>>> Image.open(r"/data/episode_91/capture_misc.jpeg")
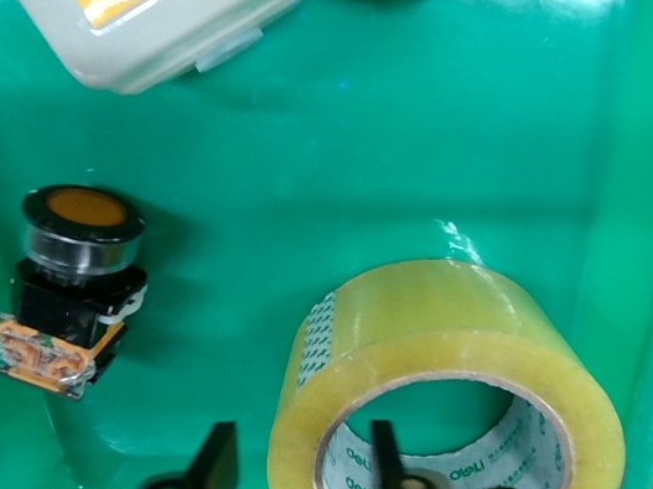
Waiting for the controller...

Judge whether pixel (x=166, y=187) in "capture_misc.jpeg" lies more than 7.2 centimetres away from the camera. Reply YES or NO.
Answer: YES
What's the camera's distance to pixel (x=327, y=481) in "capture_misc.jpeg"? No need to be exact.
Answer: The camera is 16 centimetres from pixel (x=327, y=481) in "capture_misc.jpeg".
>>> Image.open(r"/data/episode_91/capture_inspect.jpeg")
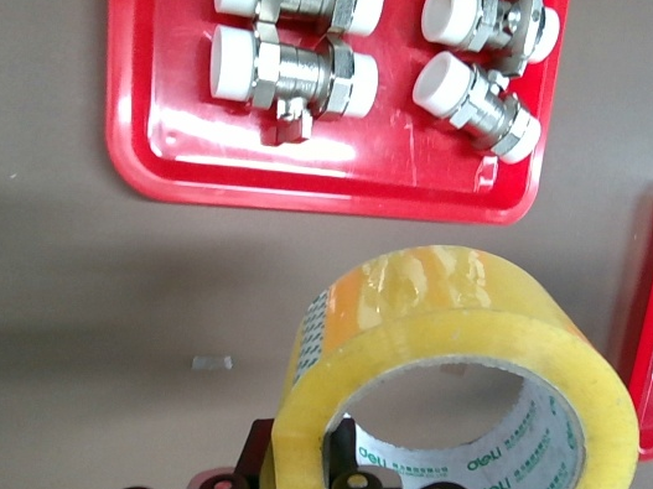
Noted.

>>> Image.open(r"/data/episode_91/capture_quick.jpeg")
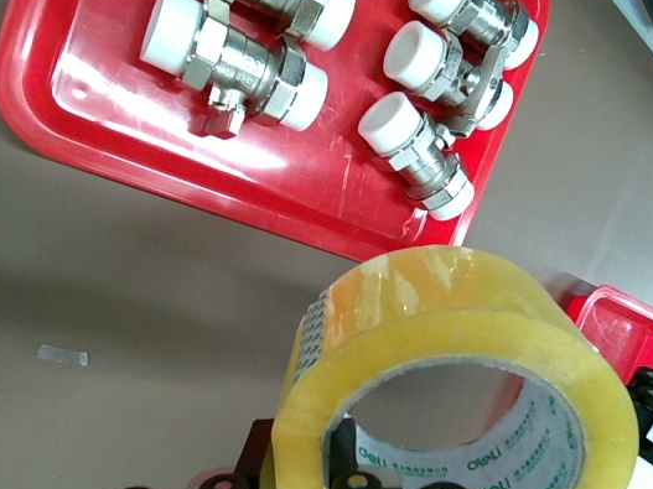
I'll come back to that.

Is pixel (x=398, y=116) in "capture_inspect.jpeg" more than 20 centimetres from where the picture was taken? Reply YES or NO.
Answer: YES
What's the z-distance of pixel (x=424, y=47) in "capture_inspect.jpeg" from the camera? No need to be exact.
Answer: It's about 38 centimetres away.
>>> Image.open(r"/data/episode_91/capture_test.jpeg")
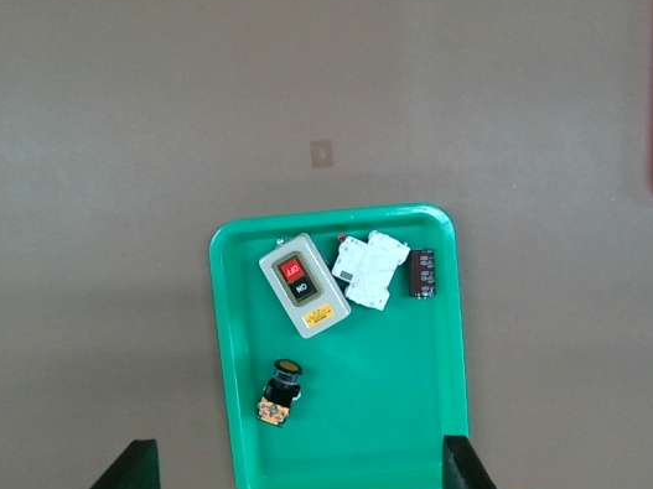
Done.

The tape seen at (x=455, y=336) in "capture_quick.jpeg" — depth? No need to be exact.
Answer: That's 13 centimetres.
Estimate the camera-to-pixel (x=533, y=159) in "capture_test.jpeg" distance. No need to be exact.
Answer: It's roughly 53 centimetres from the lens.
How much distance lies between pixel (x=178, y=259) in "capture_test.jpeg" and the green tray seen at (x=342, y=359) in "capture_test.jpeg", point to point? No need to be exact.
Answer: Estimated: 22 centimetres.
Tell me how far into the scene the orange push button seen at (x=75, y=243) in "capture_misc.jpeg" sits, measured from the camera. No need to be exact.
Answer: It's roughly 14 centimetres from the lens.
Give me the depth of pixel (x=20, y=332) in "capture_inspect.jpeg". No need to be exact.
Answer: Roughly 30 centimetres from the viewpoint.
